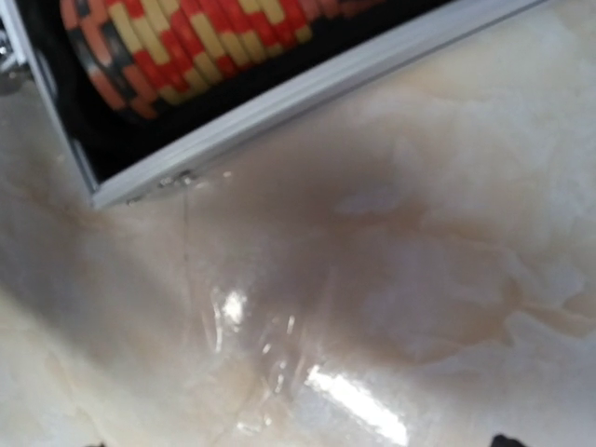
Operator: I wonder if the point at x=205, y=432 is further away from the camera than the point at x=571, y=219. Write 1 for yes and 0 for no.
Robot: 1
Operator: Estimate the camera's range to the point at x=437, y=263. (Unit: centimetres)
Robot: 12.4 centimetres
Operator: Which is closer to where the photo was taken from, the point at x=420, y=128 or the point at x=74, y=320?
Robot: the point at x=420, y=128
